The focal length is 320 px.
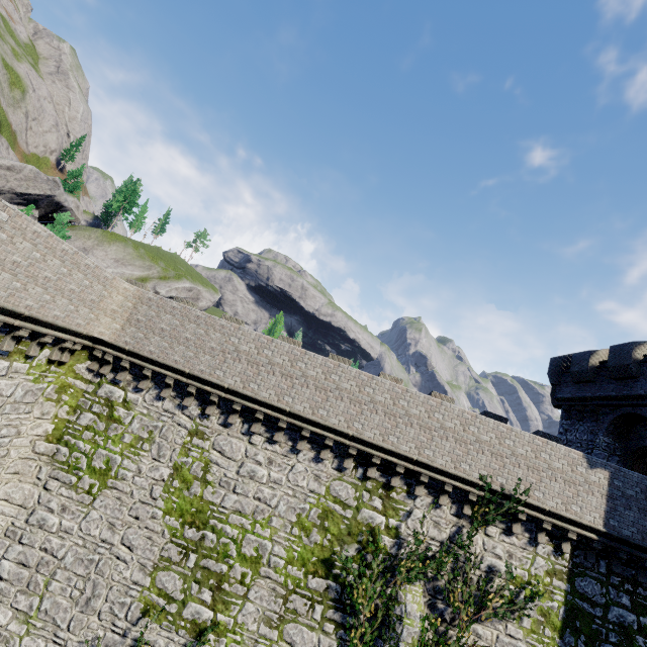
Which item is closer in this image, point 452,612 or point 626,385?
point 452,612

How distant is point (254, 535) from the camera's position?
1235 centimetres

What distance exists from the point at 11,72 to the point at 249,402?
279 ft

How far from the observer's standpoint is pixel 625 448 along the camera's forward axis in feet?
55.8

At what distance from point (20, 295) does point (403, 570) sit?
15808 mm

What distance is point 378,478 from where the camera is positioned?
13039 millimetres

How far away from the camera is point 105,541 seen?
12.1 metres

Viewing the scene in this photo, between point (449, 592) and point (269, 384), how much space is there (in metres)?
10.4

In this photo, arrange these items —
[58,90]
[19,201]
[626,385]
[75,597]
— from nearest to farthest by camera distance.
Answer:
[75,597] < [626,385] < [19,201] < [58,90]

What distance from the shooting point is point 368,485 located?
510 inches

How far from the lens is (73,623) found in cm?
1143

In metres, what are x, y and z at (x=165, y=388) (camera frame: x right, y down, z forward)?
(-6.57, 2.71, 13.43)

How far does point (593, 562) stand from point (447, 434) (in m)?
7.18

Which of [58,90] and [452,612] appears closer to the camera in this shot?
[452,612]

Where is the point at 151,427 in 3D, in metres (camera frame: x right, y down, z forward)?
(-7.01, 4.21, 13.16)

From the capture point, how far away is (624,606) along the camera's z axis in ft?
40.3

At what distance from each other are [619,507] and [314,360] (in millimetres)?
13273

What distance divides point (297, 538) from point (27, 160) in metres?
79.6

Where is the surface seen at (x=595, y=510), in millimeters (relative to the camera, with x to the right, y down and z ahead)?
(10639, 7284, 12633)

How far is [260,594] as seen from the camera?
1188 cm

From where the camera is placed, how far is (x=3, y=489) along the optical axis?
12039 mm

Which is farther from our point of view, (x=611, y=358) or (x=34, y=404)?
(x=611, y=358)

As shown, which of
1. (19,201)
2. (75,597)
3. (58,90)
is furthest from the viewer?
(58,90)
